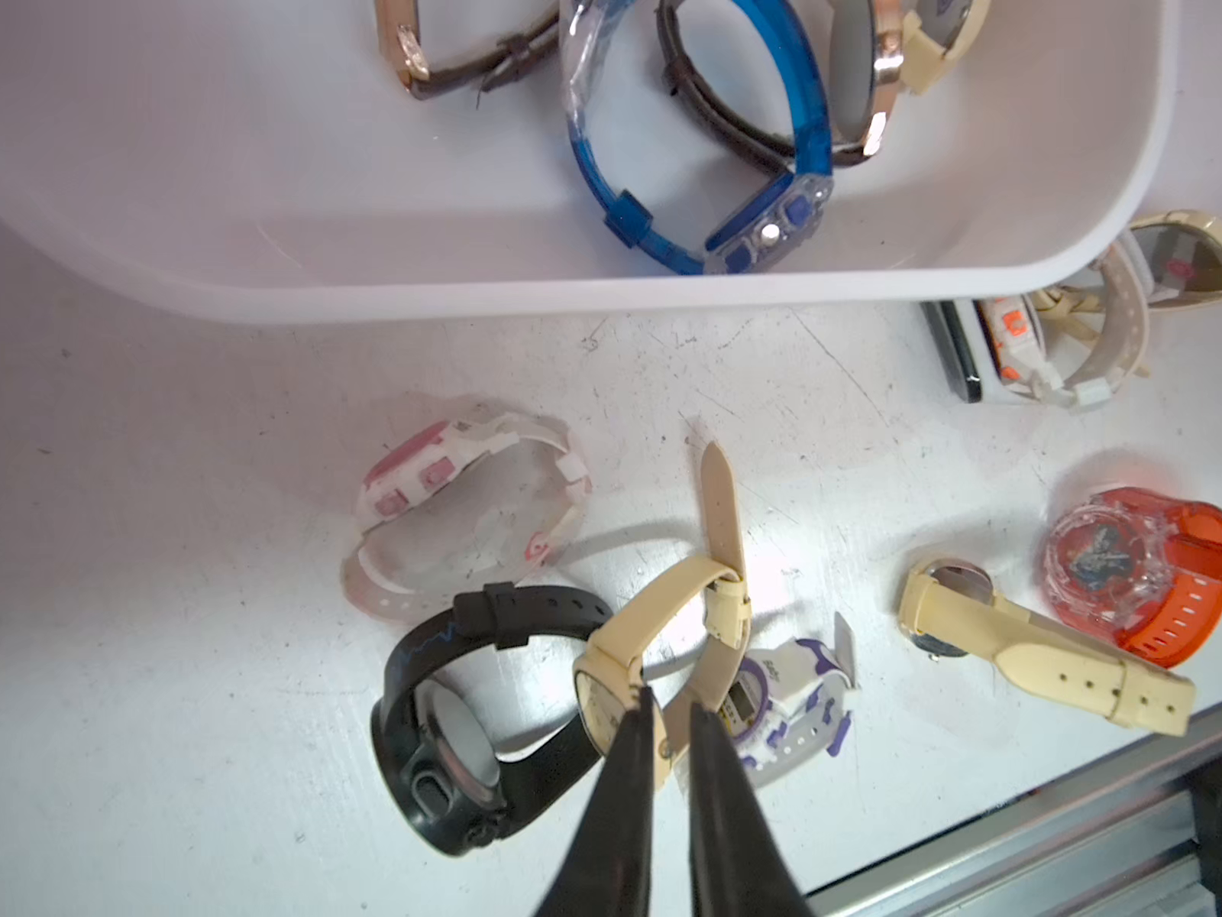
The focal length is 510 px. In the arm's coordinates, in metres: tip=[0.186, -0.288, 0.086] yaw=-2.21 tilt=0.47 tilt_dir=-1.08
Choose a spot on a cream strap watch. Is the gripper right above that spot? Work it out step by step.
Cream strap watch: pixel (1080, 673)
Where the gripper would land: (637, 655)
Error right in the picture: about 0.124 m
Error up in the picture: about -0.011 m
Picture right, in the arm's axes = (cos(yaw), sin(yaw)) = (cos(-2.21), sin(-2.21)) = (-0.597, -0.803)
Picture up, in the arm's axes = (-sin(yaw), cos(yaw)) = (0.803, -0.597)
Move = error right * picture right + error up * picture up = 0.124 * (-0.597, -0.803) + (-0.011) * (0.803, -0.597) = (-0.083, -0.093) m
Goal = tip + move = (0.186, -0.288) + (-0.083, -0.093) = (0.103, -0.381) m
Distance to move = sqrt((-0.083)^2 + (-0.093)^2) = 0.125 m
Lined up (within 0.02 m)? 0.125 >= 0.02, so no
